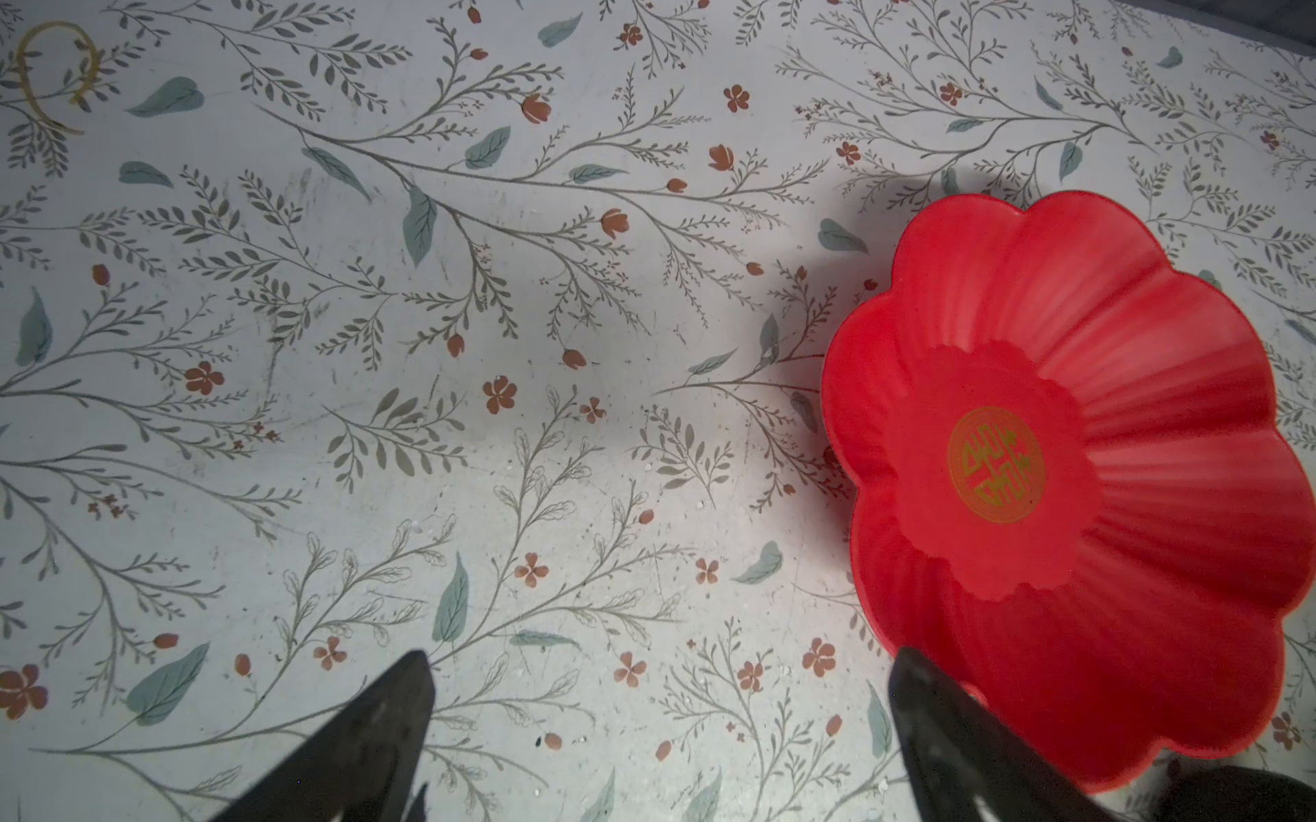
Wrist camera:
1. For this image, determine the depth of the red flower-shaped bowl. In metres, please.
0.261
